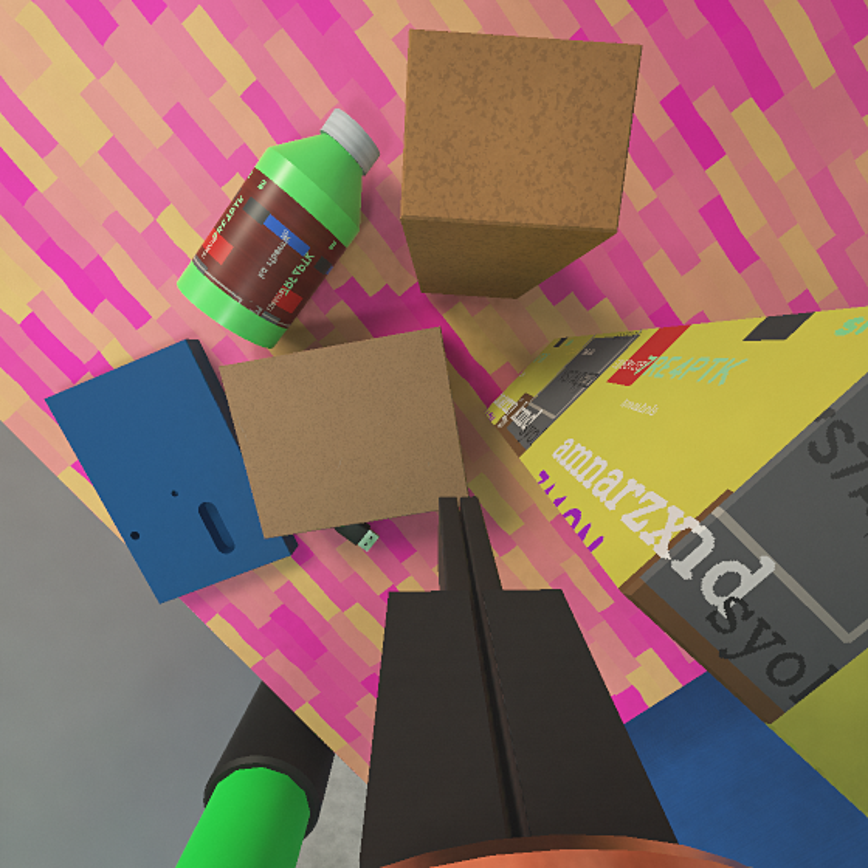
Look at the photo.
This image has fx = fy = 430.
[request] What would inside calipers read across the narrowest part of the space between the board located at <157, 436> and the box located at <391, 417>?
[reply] approx. 0.6 centimeters
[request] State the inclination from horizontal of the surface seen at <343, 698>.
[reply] approx. 0°
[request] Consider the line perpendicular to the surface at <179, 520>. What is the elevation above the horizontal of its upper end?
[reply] approx. 90°
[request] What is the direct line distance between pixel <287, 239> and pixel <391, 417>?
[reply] approx. 10.5 centimeters
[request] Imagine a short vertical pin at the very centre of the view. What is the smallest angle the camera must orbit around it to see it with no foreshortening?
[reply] approx. 79°
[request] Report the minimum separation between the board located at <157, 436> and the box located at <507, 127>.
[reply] approx. 14.6 centimeters
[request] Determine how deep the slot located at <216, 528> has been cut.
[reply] approx. 0.9 centimeters
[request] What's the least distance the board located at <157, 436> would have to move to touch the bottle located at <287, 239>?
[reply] approx. 3.2 centimeters
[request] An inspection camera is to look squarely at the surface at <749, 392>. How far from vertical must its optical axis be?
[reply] approx. 90°
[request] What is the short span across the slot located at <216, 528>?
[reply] approx. 1.3 centimeters
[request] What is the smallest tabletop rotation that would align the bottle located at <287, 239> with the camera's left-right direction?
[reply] approx. 50°
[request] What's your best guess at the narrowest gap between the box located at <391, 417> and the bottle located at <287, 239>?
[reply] approx. 0.6 centimeters
